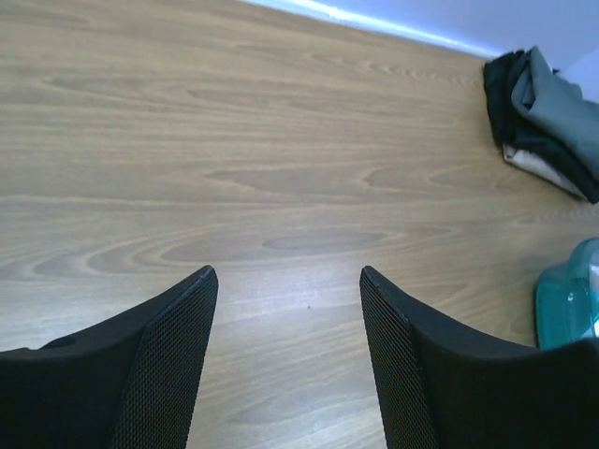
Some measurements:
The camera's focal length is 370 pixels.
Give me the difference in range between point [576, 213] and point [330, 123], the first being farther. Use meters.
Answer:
0.178 metres.
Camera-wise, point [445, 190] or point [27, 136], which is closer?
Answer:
Point [27, 136].
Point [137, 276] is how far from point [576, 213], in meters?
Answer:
0.691 metres.
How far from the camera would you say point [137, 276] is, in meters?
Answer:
0.305 metres.
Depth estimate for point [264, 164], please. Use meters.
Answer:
0.389 metres.
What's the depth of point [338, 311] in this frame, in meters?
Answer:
0.376 metres.
